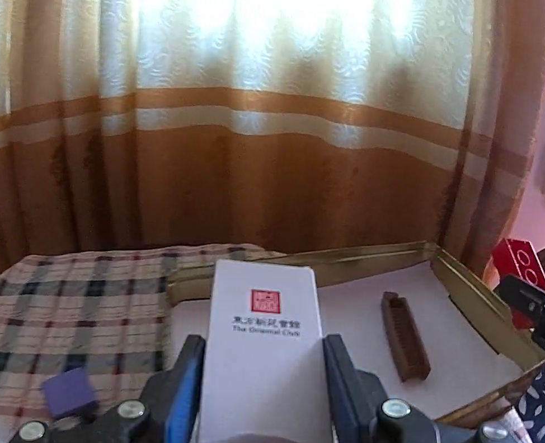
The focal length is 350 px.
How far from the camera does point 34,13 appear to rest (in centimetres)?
40.2

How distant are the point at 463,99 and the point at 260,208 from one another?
0.362 meters

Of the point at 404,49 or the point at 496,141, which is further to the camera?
the point at 404,49

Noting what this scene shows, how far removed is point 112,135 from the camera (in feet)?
1.711

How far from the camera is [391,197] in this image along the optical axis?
55.8 centimetres

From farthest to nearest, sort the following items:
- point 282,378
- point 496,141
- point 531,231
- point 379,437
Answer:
point 531,231, point 496,141, point 282,378, point 379,437

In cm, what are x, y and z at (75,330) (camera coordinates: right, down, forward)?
(-18.9, 10.0, 27.6)

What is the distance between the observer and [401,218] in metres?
0.560

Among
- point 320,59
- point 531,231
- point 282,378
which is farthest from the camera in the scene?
point 531,231

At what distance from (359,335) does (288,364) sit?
0.675ft

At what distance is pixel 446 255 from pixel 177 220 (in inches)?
16.91

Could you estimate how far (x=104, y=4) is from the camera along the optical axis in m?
0.429

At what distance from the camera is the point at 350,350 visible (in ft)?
0.889

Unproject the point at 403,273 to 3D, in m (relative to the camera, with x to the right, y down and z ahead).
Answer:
(0.147, 0.055, 0.361)

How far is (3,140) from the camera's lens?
523 mm

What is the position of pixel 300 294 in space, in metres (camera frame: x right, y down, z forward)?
(0.011, 0.028, 0.128)

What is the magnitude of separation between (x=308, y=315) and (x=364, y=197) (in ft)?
1.412

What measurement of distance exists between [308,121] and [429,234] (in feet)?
0.869

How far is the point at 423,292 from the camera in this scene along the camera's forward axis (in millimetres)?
336

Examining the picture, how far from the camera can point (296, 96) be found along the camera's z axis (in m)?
0.518

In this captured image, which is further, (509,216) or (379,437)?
(509,216)

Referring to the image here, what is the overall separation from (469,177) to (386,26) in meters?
0.270
